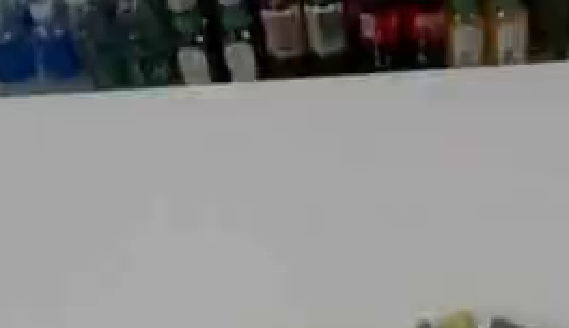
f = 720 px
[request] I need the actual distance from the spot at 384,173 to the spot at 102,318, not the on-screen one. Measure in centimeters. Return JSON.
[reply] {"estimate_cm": 12.0}
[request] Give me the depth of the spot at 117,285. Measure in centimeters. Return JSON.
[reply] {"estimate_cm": 27.5}
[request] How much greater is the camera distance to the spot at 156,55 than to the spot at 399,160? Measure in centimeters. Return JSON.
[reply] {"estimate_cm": 91.6}
